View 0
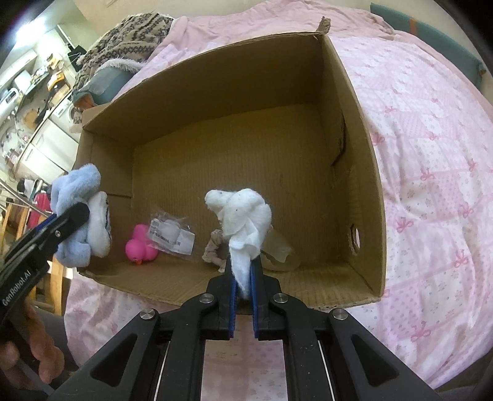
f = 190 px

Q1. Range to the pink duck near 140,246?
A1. approximately 20.6 centimeters

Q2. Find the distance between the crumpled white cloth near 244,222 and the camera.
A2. approximately 11.0 centimeters

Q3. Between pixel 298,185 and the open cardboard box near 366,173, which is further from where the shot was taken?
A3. pixel 298,185

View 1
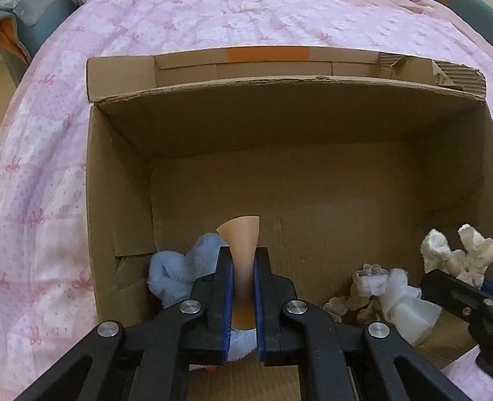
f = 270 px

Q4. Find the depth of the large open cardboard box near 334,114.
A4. approximately 17.1 centimeters

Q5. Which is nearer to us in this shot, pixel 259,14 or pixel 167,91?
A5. pixel 167,91

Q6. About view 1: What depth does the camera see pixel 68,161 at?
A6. approximately 26.0 centimeters

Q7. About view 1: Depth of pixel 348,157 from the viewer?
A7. approximately 23.2 centimeters

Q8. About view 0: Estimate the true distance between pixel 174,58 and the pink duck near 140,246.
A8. approximately 71.7 centimeters

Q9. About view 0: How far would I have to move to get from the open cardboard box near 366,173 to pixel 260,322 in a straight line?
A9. approximately 9.3 centimeters

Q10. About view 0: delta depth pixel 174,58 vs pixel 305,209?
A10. approximately 32.5 centimeters

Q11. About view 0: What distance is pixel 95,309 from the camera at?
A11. approximately 21.4 centimeters

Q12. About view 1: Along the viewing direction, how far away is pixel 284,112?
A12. approximately 16.3 centimeters

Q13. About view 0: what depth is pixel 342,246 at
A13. approximately 15.9 centimeters

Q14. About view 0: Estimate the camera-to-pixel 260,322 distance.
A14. approximately 6.7 centimeters

